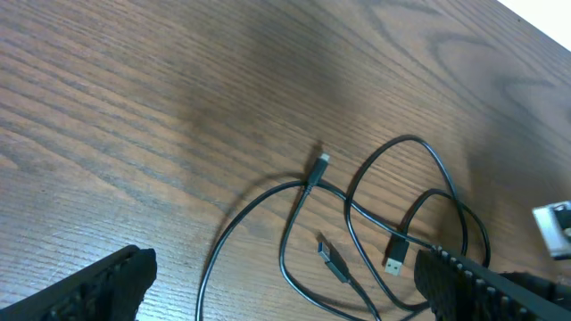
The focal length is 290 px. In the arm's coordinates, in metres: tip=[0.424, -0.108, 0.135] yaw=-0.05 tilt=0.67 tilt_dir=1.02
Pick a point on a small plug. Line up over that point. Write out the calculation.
Small plug: pixel (399, 244)
Going straight down, the gripper lands at: (221, 223)
Offset right in the picture ≈ 0.167 m
Offset up in the picture ≈ -0.025 m
Picture right, in the arm's axes = (cos(yaw), sin(yaw)) = (cos(-0.05), sin(-0.05)) = (0.999, -0.050)
Picture up, in the arm's axes = (-sin(yaw), cos(yaw)) = (0.050, 0.999)
Move = offset right × picture right + offset up × picture up = 0.167 × (0.999, -0.050) + (-0.025) × (0.050, 0.999) = (0.166, -0.033) m
New position = tip + move = (0.424, -0.108) + (0.166, -0.033) = (0.590, -0.141) m
Distance to move = √(0.166² + (-0.033)²) = 0.169 m
Already lined up (within 0.02 m)? 0.169 ≥ 0.02, so no
